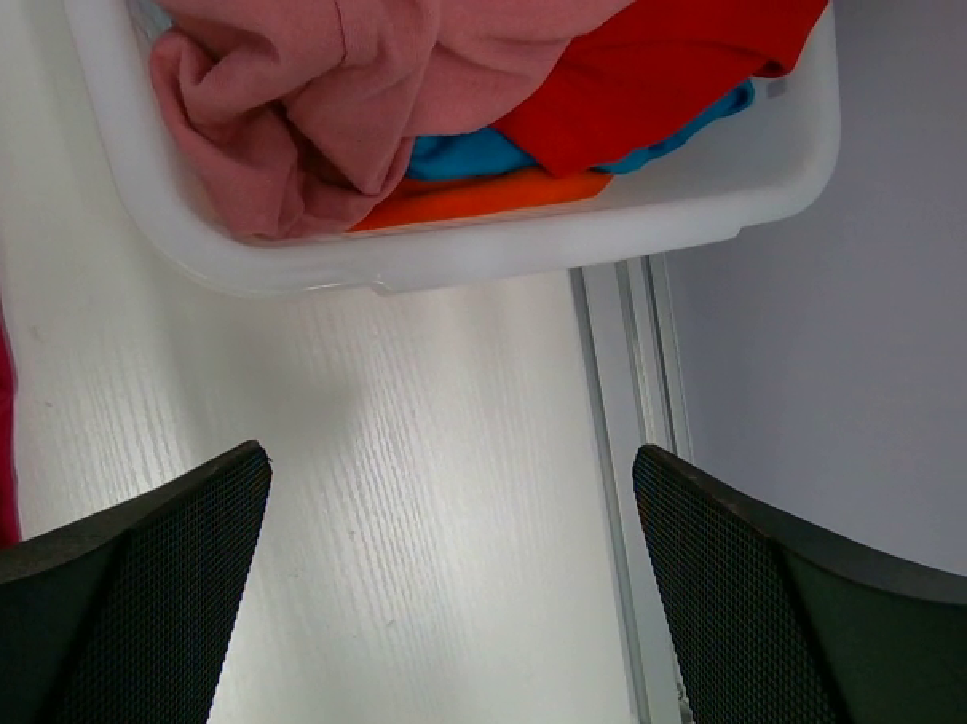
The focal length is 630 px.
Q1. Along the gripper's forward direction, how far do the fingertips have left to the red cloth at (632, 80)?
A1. 13.7 centimeters.

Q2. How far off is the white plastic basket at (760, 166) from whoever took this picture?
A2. 25.4 centimeters.

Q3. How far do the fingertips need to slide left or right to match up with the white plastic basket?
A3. Right by 12.5 centimeters.

